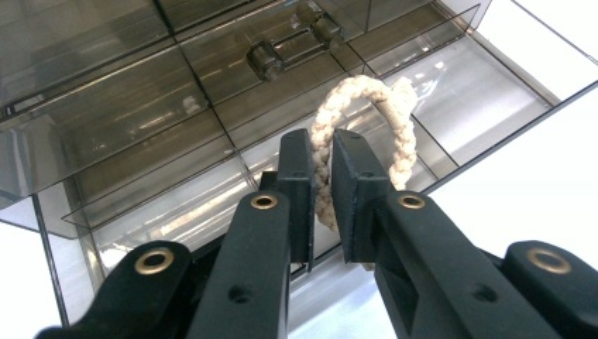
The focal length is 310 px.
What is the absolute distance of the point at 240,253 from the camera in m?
0.060

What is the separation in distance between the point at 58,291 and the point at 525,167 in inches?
8.53

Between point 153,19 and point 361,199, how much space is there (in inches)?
2.87

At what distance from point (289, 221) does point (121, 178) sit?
110 mm

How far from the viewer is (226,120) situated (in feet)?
0.519

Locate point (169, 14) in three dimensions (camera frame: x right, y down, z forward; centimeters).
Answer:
(-3.5, -4.2, 8.2)

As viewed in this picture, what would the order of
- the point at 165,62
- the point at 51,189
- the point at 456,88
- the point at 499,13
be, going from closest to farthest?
the point at 165,62, the point at 51,189, the point at 456,88, the point at 499,13

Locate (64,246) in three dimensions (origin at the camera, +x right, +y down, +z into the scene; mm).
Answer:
(-107, 35, 138)

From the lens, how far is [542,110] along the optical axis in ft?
0.503

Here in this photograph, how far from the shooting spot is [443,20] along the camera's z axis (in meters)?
0.180

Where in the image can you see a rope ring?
(367, 133)

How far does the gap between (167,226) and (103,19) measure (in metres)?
0.089

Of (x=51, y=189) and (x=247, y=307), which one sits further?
(x=51, y=189)

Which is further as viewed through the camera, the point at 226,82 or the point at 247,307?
the point at 226,82

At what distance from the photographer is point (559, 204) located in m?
0.134

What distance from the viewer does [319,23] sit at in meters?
0.109

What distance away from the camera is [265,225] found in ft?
0.222

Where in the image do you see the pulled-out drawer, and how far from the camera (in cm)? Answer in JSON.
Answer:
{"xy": [452, 91], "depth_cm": 16.2}

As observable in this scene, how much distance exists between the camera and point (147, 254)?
0.063m
